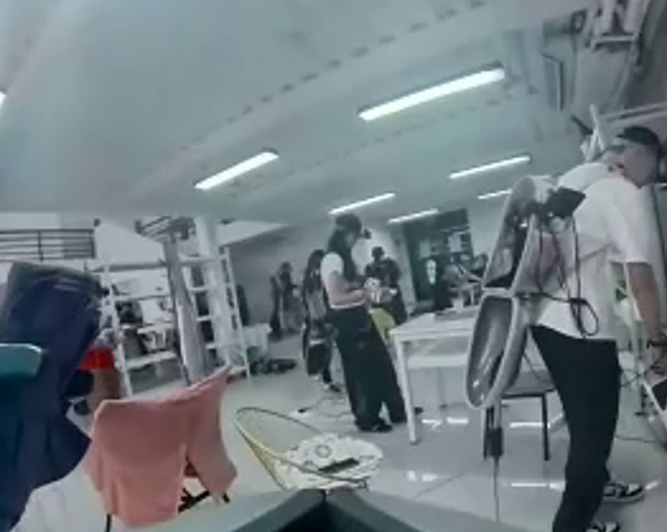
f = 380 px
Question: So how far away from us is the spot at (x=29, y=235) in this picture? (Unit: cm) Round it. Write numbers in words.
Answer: three hundred seventy-one centimetres

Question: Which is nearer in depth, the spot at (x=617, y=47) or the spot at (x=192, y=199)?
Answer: the spot at (x=617, y=47)

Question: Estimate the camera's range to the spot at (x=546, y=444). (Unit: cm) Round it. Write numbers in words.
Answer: one hundred seventy-nine centimetres

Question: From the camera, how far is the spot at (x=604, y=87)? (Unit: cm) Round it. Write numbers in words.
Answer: two hundred eighty centimetres

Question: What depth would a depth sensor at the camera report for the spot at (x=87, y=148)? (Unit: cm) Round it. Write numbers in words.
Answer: three hundred fourteen centimetres

